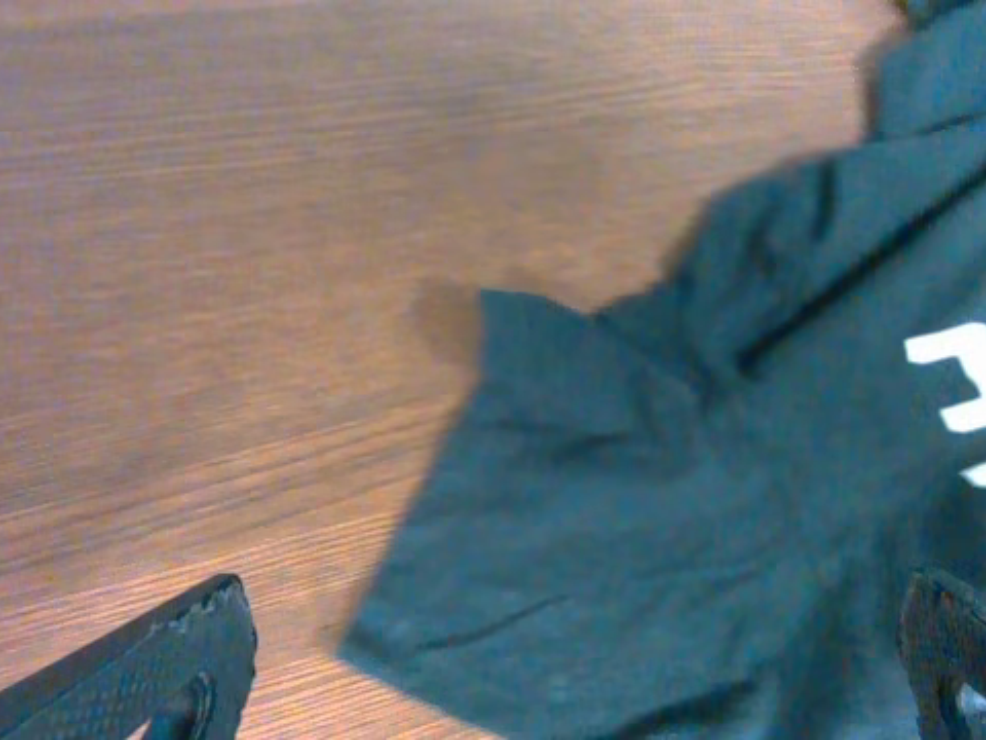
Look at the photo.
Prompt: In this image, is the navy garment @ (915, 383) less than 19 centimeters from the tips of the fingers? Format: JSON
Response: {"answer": false}

